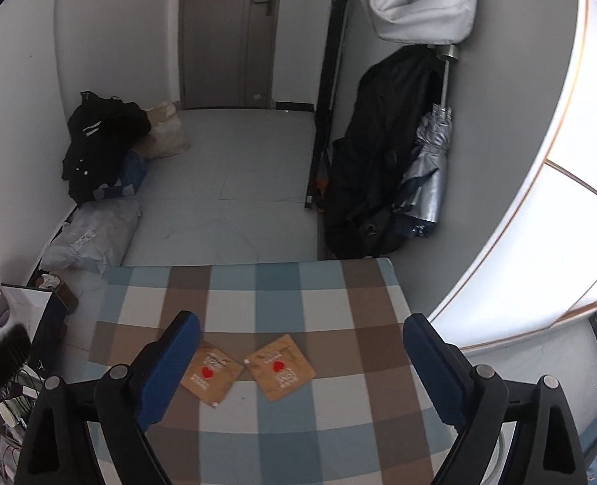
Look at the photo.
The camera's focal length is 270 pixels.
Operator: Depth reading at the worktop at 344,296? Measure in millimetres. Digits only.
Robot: 367
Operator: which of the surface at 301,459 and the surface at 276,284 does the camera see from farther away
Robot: surface at 276,284
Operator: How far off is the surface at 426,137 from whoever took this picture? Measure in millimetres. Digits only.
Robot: 370
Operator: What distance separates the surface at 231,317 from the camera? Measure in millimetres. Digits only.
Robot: 329
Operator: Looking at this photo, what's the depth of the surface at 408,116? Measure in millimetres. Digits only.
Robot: 368
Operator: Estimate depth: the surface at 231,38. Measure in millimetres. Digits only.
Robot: 1727
